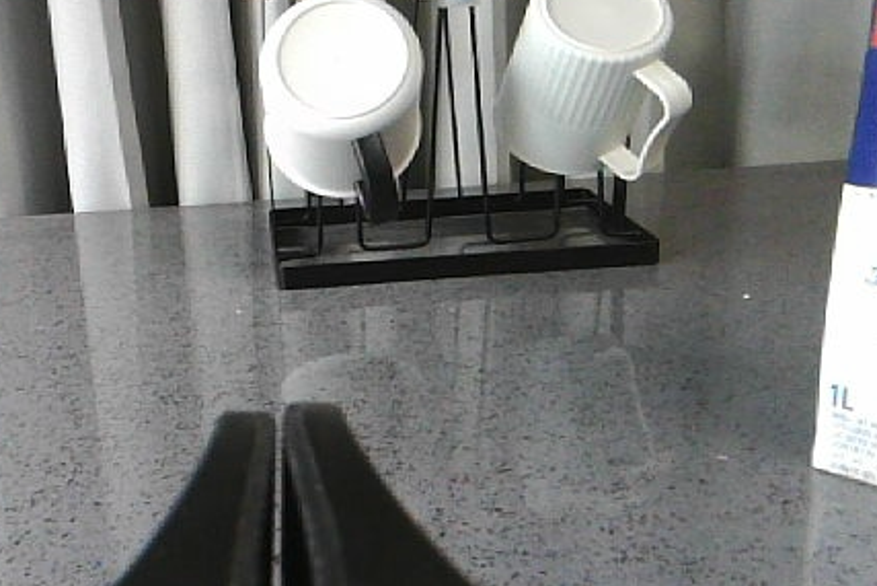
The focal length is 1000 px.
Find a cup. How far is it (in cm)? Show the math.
Pixel: (582, 75)
Endpoints: (514, 46), (689, 105)
Size in the image = sqrt((689 - 514)**2 + (105 - 46)**2) = 185 px
Real size ~ 10.0 cm
Distance = focal length * real size / size in the image = 1000 * 10.0 / 185 = 54.1 cm
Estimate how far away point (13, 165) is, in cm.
79.5
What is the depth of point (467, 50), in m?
0.657
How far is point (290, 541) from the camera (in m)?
0.098
